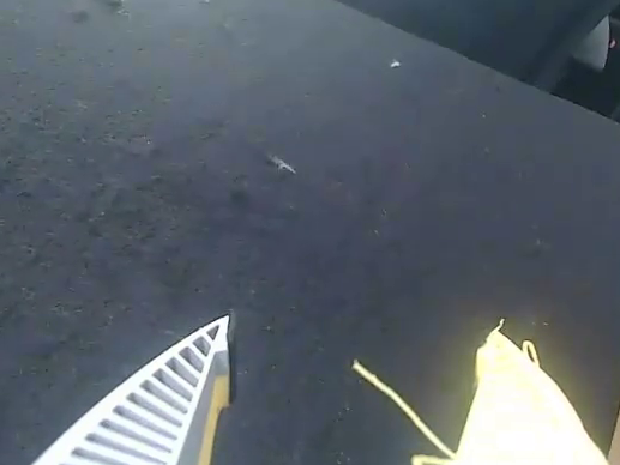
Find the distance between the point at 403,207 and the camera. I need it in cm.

It's about 29.6 centimeters away.

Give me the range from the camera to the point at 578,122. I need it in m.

Approximately 0.398 meters.

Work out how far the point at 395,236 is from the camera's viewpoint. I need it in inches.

It's roughly 11.0 inches from the lens.

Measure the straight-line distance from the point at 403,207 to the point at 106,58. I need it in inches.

Best guess: 7.7 inches.

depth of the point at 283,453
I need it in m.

The camera is 0.196 meters from the point at 283,453.

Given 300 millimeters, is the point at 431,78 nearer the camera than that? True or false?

false

